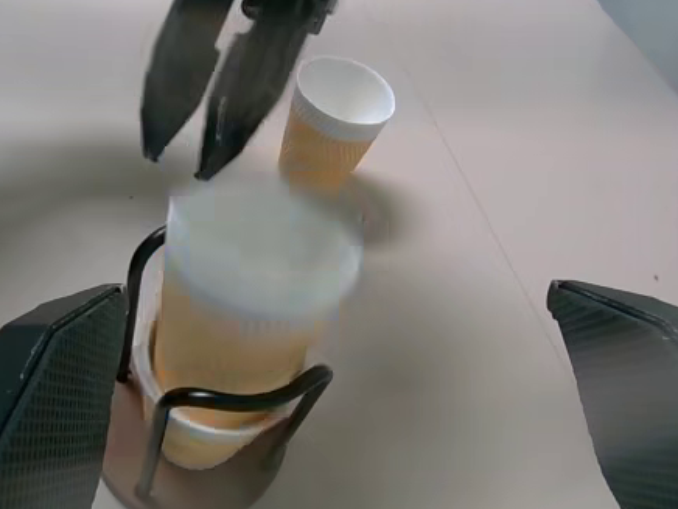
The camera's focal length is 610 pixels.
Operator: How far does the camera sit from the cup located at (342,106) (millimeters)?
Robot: 415 mm
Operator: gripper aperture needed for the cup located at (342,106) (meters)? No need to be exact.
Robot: 0.06 m
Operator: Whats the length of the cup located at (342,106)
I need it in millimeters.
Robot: 91 mm
